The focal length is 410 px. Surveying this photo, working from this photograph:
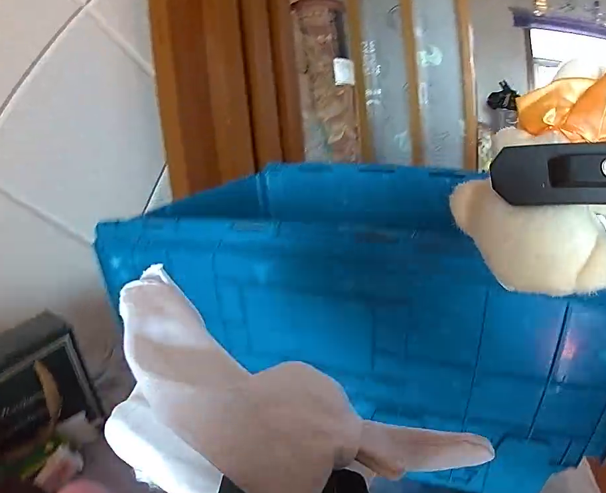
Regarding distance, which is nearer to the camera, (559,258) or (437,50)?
(559,258)

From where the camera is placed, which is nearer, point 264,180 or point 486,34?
point 264,180

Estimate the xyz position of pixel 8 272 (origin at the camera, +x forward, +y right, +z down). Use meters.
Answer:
(0.593, -0.524, 0.018)

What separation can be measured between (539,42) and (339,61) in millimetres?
3517

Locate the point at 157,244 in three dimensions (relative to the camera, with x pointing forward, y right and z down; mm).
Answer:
(397, -146, -6)

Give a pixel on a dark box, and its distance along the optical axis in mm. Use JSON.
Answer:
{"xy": [6, 387], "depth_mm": 390}

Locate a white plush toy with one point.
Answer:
(265, 407)

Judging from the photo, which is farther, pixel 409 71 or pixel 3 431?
pixel 409 71

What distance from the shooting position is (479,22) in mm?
3376

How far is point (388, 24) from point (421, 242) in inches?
58.83

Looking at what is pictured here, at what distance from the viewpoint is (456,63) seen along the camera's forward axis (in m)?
1.377

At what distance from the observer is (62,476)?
1.143 feet

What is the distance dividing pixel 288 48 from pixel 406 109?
0.608 m

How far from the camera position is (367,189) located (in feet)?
2.246

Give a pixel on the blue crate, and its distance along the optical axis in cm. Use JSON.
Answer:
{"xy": [424, 334], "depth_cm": 28.9}

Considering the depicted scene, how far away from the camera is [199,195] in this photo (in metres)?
0.609

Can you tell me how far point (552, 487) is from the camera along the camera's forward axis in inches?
14.02

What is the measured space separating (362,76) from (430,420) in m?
1.484

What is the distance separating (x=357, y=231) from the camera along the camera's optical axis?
0.310 meters

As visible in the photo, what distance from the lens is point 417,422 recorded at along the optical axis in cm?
31.5
